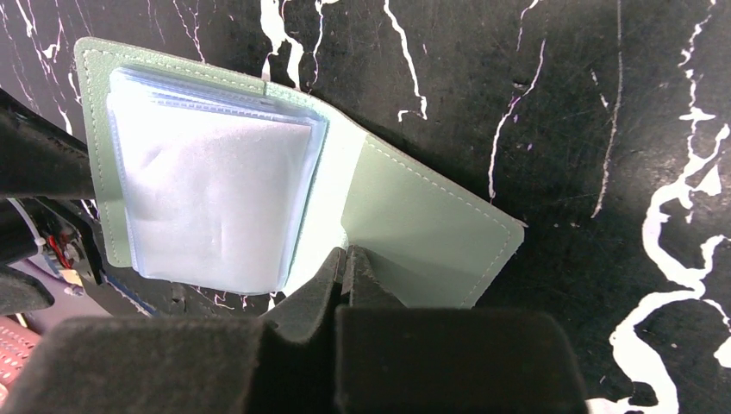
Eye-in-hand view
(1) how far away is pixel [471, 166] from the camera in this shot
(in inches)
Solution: Roughly 4.5 inches
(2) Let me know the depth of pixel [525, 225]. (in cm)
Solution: Roughly 11.2 centimeters
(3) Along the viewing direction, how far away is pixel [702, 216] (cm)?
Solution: Roughly 8.8 centimeters
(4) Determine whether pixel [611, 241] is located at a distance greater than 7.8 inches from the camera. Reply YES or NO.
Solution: NO
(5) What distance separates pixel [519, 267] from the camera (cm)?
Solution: Roughly 11.9 centimeters
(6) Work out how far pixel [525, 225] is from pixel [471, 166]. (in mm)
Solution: Roughly 24 millimeters
